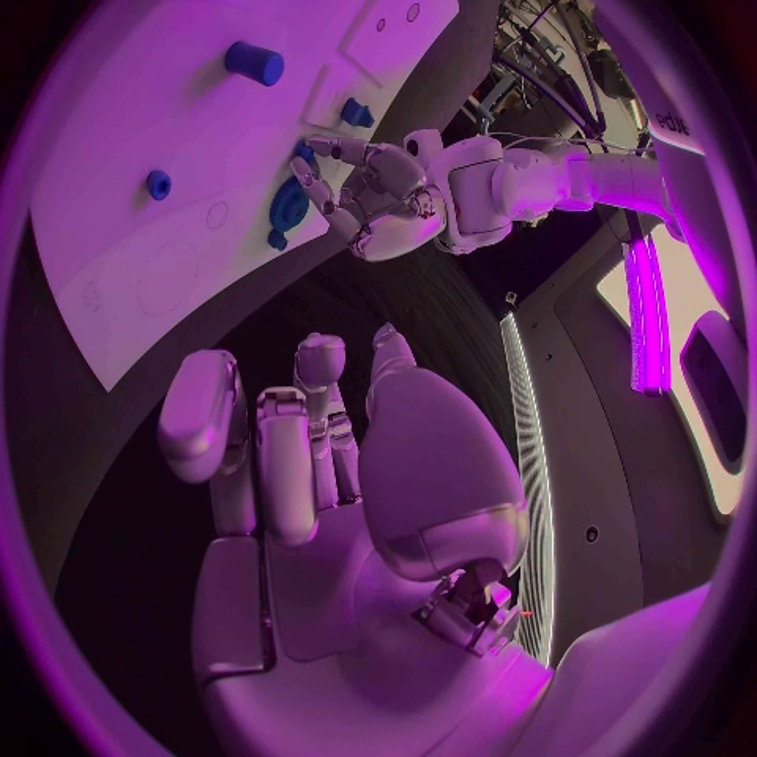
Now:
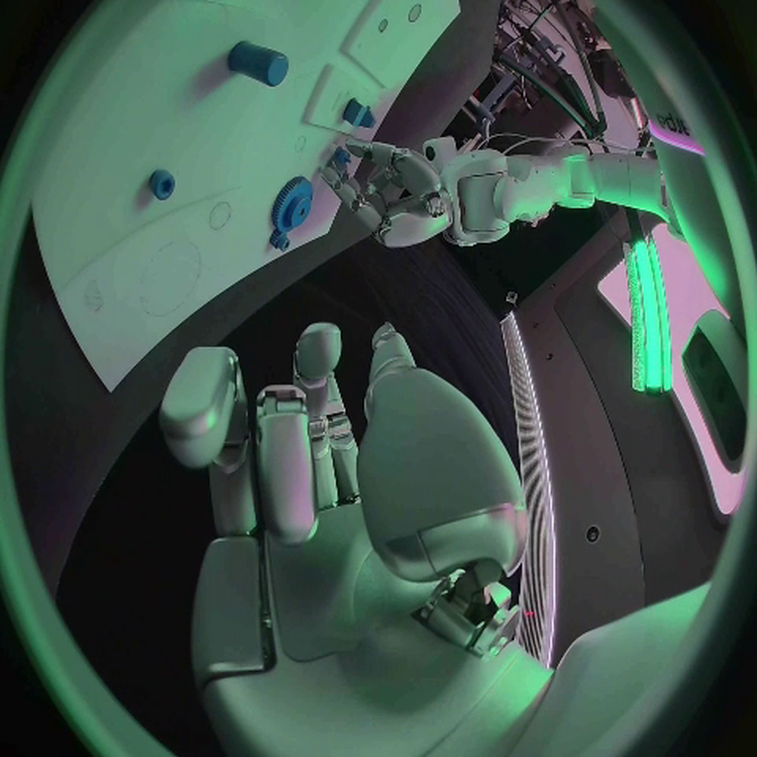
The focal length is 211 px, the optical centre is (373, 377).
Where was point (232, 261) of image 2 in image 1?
[230, 260]
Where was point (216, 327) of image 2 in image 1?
[214, 326]
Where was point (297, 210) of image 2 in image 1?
[294, 210]
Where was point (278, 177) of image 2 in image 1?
[275, 177]
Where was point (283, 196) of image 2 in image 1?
[280, 196]
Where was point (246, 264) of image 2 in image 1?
[244, 264]
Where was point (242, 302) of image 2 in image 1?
[240, 301]
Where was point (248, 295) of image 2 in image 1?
[246, 295]
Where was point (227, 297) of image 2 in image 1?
[225, 297]
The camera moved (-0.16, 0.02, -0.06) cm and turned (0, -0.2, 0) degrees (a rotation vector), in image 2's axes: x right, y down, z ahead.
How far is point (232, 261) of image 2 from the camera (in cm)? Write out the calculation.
Same point in image 1: (230, 260)
Lens distortion: too large to triangulate
Estimated depth ≈ 19.5 cm
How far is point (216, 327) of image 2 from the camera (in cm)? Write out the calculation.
Same point in image 1: (214, 326)
Lens distortion: too large to triangulate
Estimated depth ≈ 25.1 cm
